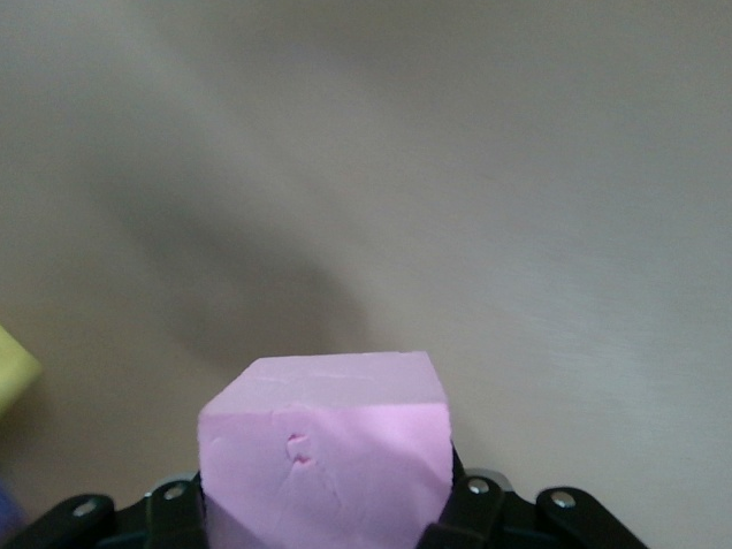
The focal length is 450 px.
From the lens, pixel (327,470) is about 0.117 m away.
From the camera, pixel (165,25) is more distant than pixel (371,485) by 0.152 m.
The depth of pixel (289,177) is 0.264 m.
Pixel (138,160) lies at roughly 0.273 m from the camera.
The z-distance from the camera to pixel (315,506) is 0.118 m.
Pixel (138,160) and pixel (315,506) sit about 0.240 m from each other.
